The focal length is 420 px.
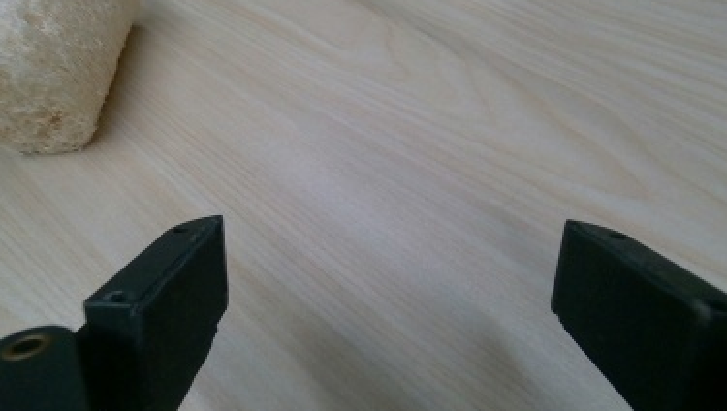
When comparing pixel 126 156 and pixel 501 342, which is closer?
pixel 501 342

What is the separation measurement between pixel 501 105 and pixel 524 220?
50 mm

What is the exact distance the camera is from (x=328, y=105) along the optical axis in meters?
0.17

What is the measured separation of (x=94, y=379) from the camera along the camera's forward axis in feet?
0.20

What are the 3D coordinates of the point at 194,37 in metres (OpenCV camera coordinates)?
(-0.077, -0.077, 0.189)

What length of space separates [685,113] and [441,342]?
128 mm

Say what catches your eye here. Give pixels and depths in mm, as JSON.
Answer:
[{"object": "loofah", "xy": [30, 53], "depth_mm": 129}]

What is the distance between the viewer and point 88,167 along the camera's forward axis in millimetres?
156

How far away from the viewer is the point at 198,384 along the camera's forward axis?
0.386 feet

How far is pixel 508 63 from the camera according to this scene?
0.18 metres

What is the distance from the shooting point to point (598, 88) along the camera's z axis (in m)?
0.17

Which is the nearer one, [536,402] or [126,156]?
[536,402]

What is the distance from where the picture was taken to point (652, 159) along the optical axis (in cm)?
15.1

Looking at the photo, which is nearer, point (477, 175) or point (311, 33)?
point (477, 175)

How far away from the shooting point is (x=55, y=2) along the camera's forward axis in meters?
0.14

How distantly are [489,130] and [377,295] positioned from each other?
76 mm

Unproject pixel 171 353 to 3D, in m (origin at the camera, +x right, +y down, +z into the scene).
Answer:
(-0.032, 0.025, 0.068)

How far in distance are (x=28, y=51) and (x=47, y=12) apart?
19 millimetres
